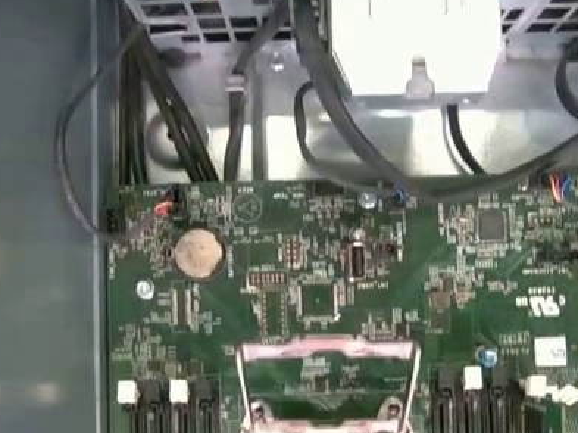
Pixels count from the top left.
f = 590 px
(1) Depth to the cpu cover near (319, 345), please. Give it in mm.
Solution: 239 mm, roughly.
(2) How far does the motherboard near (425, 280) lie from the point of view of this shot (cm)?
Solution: Around 24.1 cm.
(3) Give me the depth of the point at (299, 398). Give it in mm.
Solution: Roughly 237 mm.
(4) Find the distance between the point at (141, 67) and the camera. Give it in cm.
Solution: Close to 26.1 cm.
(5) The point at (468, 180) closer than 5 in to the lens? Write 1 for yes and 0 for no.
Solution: 0
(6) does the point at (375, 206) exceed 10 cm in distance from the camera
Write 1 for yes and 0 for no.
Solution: 1
